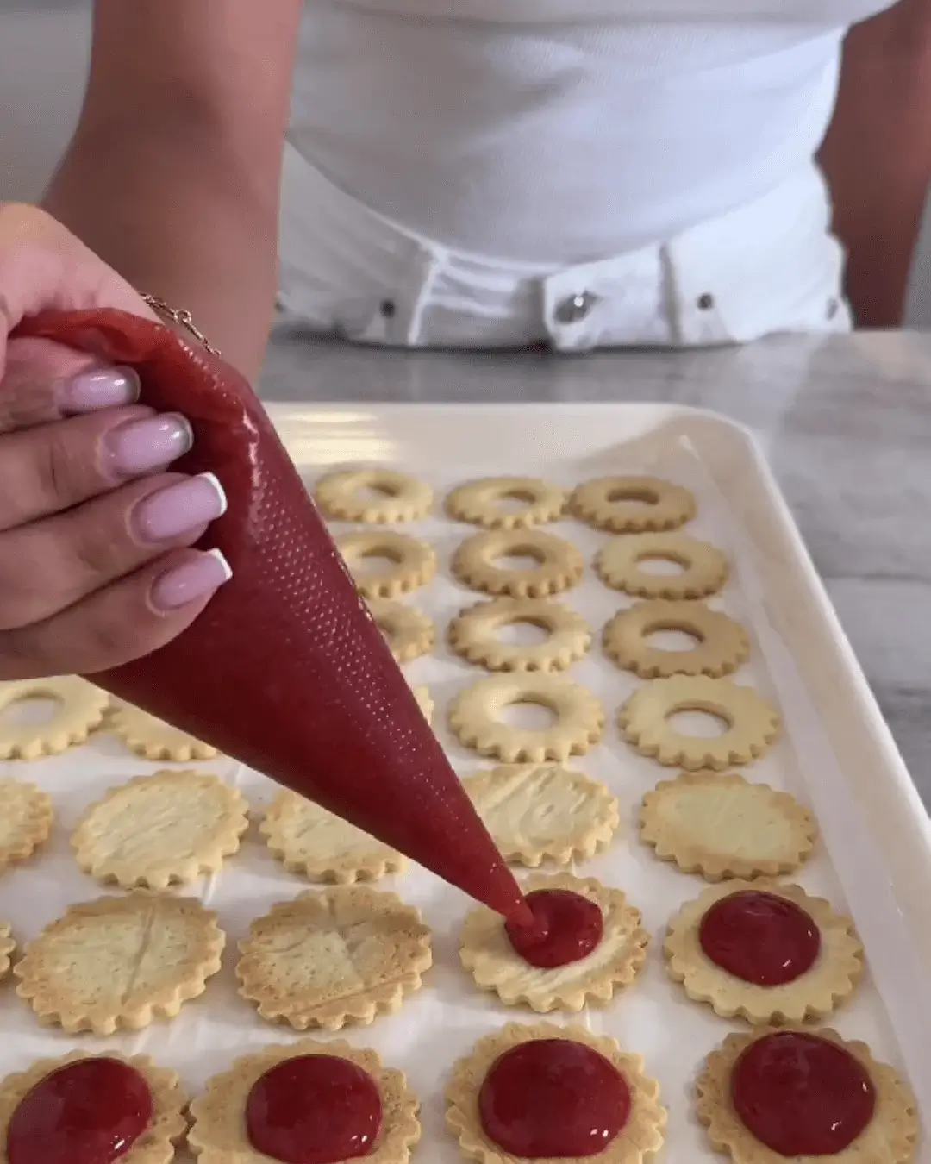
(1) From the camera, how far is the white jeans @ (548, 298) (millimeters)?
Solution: approximately 1023 millimetres
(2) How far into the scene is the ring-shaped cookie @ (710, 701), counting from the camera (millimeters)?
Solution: approximately 785 millimetres
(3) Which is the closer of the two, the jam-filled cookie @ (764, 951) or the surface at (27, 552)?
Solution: the surface at (27, 552)
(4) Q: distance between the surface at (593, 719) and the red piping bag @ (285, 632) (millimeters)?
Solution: approximately 228 millimetres
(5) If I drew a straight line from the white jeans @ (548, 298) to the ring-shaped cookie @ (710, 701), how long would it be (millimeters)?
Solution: approximately 310 millimetres
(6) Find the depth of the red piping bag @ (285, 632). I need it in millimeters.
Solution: approximately 577 millimetres
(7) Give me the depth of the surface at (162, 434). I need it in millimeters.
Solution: approximately 545 millimetres
